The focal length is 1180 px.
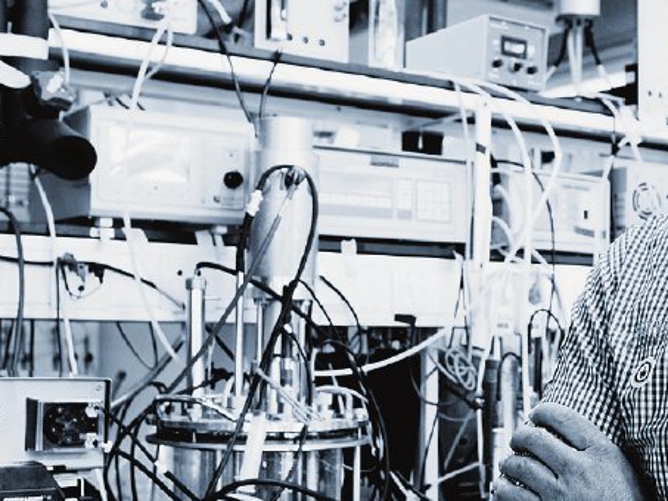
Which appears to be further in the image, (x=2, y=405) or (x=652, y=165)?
(x=652, y=165)

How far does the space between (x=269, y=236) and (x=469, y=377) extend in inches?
22.9

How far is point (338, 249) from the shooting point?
7.03 feet

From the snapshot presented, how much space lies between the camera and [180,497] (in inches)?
67.7

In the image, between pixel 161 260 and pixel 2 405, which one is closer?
pixel 2 405

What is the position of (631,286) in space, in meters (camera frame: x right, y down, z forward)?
(0.32, 0.04, 1.25)

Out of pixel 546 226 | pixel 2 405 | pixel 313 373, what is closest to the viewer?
pixel 2 405

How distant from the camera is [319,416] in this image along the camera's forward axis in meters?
1.67

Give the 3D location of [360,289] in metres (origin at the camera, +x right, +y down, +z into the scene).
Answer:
(0.05, 0.07, 2.13)

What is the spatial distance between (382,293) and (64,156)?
628 millimetres

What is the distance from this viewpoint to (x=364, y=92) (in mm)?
2215

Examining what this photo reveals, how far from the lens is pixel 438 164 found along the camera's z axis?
7.12 ft

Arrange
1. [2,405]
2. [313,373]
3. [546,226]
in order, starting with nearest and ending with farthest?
[2,405], [313,373], [546,226]

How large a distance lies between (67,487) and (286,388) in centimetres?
37

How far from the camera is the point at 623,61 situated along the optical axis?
688cm

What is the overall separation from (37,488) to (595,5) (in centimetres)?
206

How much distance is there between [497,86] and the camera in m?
2.35

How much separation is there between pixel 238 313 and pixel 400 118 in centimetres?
78

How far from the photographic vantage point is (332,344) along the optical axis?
1832 mm

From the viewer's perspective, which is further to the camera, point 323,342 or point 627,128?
point 627,128

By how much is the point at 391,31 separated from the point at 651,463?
4.99 feet

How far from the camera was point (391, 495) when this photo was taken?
208 centimetres

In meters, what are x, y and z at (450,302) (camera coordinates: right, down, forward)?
(0.22, 0.10, 2.22)
